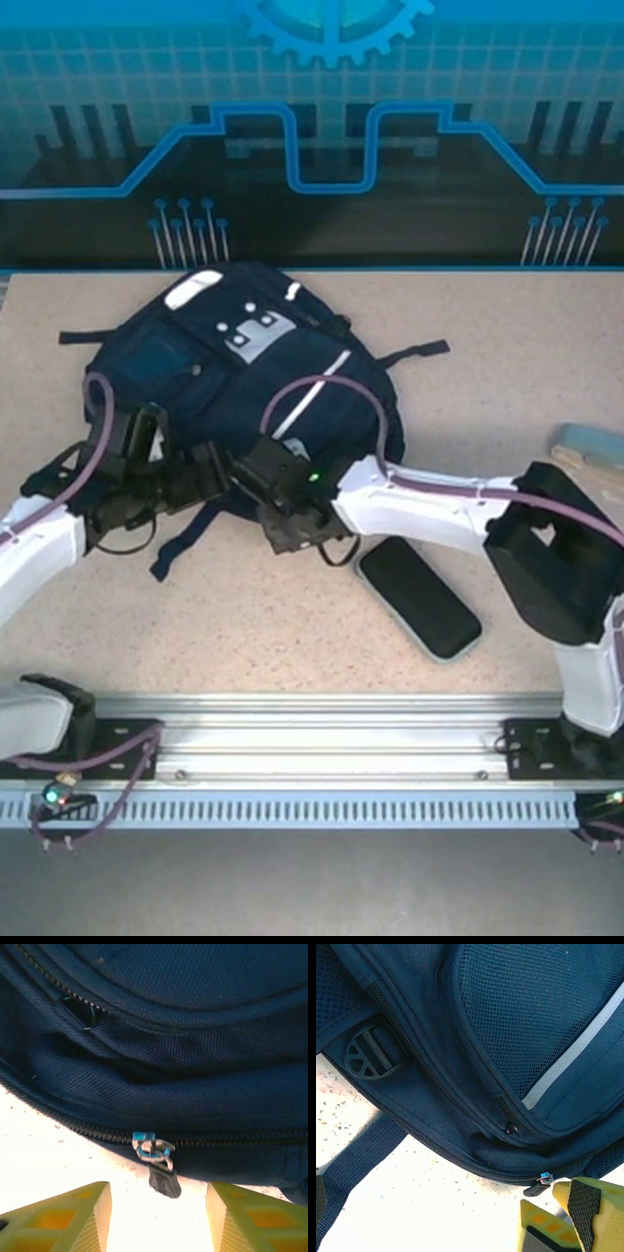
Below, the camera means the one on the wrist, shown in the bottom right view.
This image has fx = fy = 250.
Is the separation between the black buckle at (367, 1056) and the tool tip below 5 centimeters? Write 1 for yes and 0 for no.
0

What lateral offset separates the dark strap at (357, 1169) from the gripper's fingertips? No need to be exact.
Left by 6 centimeters.

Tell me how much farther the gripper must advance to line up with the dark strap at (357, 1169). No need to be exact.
About 7 centimeters.

